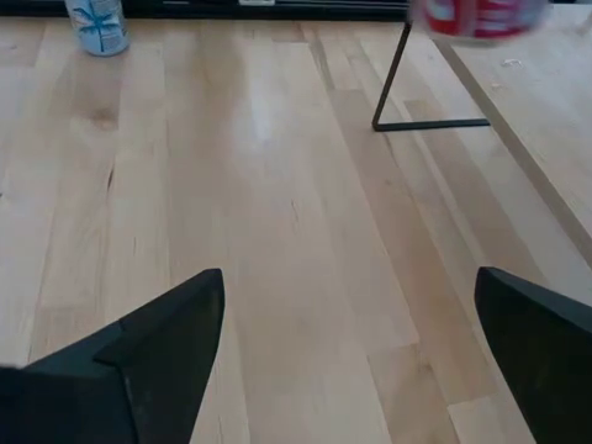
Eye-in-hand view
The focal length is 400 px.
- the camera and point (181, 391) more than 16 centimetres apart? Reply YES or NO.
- NO
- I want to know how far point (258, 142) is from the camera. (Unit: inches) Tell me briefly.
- The range from the camera to point (258, 142) is 16.6 inches.
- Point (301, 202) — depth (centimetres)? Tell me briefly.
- Relative to the camera, point (301, 202) sits at a depth of 38.1 centimetres.
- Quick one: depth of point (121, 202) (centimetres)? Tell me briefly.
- Point (121, 202) is at a depth of 36.0 centimetres.
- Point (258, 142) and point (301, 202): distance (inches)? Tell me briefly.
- The vector from point (258, 142) to point (301, 202) has a length of 3.5 inches.
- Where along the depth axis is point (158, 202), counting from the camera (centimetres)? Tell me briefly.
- The estimated depth of point (158, 202) from the camera is 36.4 centimetres.
